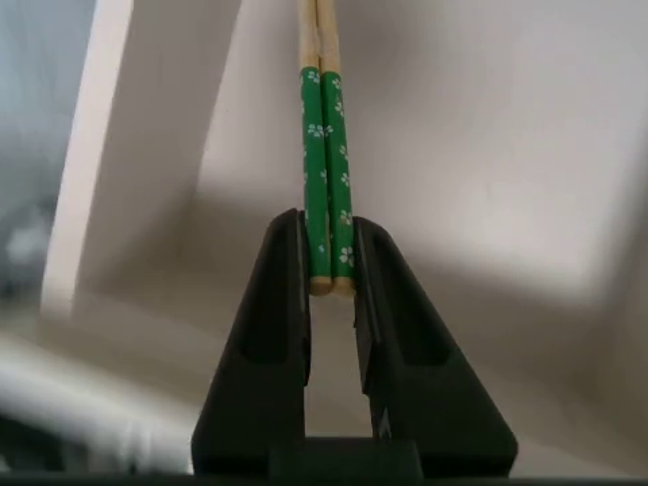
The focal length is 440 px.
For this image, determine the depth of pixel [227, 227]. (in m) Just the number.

0.357

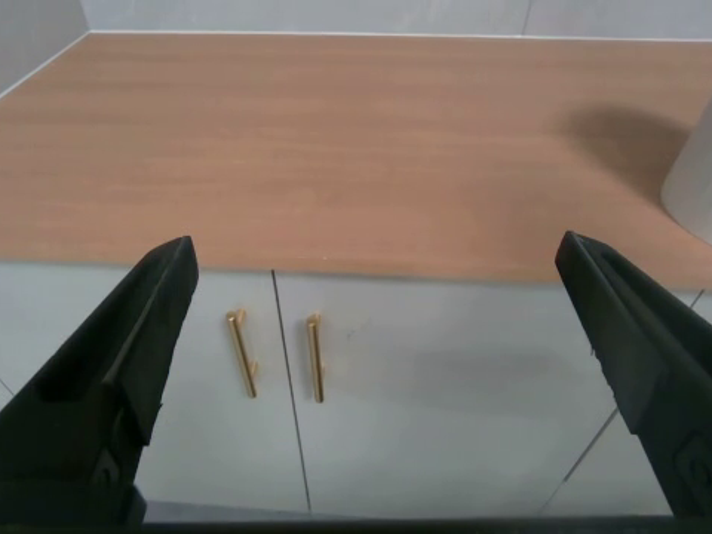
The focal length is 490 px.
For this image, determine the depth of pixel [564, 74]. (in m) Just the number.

0.818

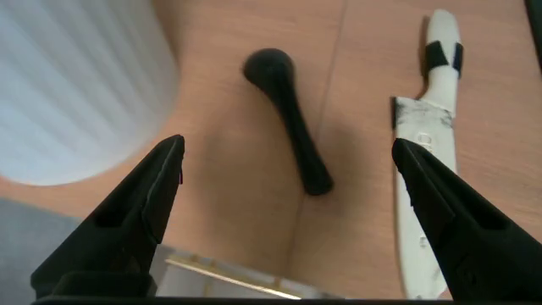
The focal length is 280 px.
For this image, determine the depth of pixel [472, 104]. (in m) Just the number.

0.301

